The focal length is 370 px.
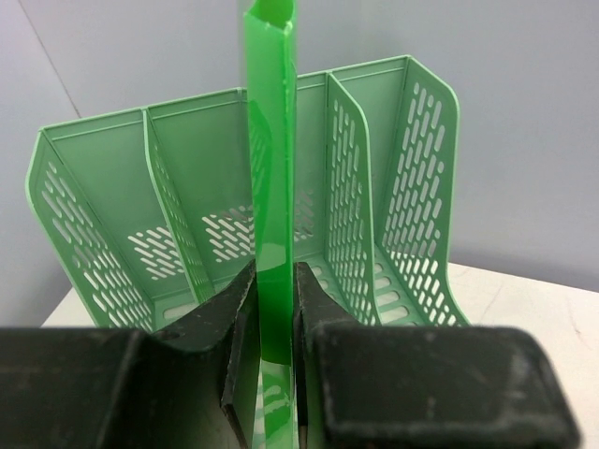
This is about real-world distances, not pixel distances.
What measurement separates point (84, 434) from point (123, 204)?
1.081 ft

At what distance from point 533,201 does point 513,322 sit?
150mm

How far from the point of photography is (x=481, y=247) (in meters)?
0.494

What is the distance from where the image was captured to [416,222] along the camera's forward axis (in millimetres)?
387

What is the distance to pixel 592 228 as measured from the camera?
16.60 inches

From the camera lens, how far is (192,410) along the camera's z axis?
0.054 metres

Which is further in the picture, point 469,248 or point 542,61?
point 469,248

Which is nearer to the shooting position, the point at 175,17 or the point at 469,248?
the point at 175,17

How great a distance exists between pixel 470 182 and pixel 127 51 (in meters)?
0.428

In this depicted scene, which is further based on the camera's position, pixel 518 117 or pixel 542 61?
pixel 518 117

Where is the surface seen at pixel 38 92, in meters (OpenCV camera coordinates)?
(-0.315, -0.169, 0.451)

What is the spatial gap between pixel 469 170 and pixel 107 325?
401 mm

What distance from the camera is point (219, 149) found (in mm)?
321

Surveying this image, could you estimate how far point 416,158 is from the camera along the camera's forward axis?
354mm

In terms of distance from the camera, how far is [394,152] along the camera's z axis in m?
0.377

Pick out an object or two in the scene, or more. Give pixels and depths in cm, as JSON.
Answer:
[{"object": "folder", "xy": [273, 168], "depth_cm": 8.3}]

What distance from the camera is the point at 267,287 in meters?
0.102

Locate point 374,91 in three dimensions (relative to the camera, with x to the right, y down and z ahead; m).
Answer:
(0.073, -0.122, 0.325)
